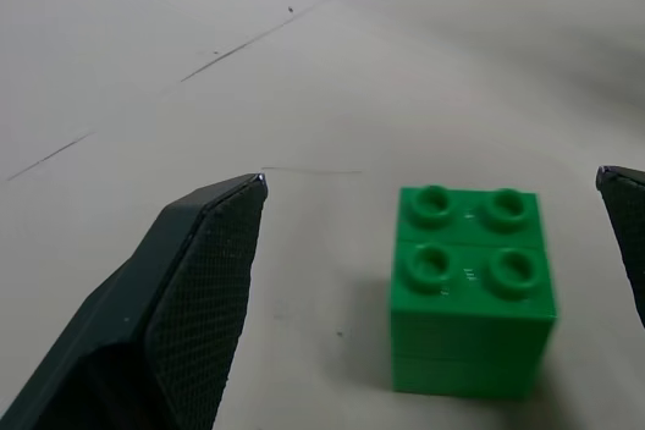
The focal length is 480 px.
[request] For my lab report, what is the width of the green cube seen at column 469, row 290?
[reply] 1.2 in
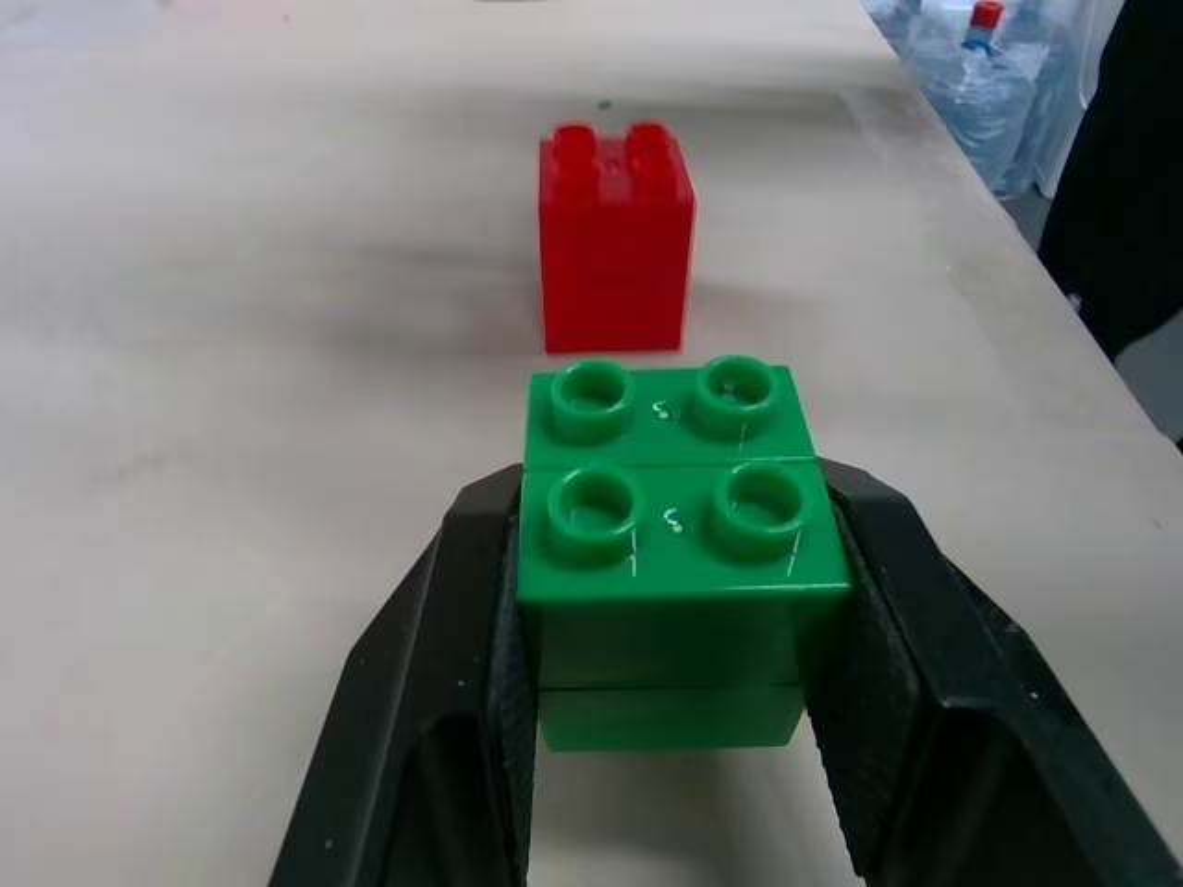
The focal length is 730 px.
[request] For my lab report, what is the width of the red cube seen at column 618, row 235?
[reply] 1.2 in
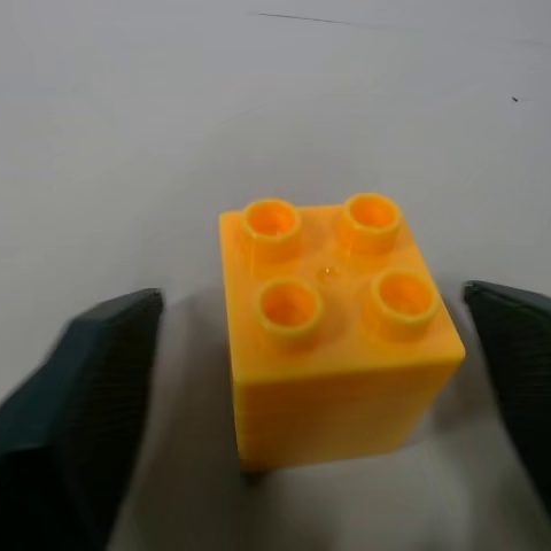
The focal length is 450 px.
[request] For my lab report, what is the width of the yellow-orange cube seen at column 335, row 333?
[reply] 1.4 in
